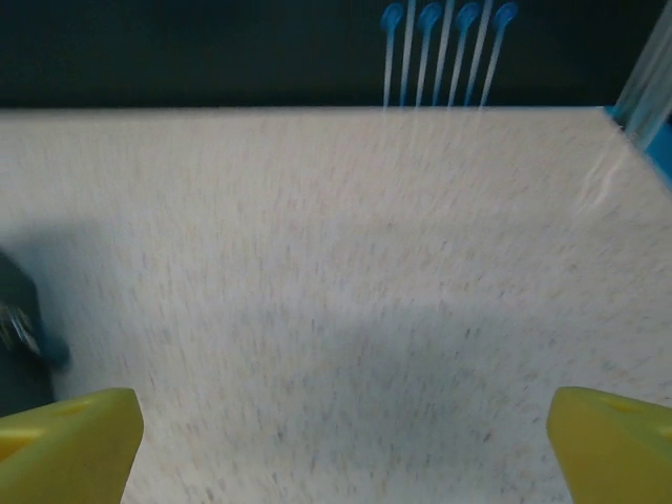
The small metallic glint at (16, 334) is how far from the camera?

Its depth is about 24.0 centimetres.

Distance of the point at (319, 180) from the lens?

Close to 37.1 centimetres.

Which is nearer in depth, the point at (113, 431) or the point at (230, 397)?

That would be the point at (113, 431).

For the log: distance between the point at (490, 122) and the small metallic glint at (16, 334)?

Best guess: 44.1 centimetres.

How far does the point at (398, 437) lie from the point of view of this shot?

The depth is 22.2 centimetres.

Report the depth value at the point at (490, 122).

43.1 centimetres.

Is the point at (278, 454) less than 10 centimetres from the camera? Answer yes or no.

no

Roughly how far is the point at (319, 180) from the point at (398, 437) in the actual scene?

Close to 22.9 centimetres.

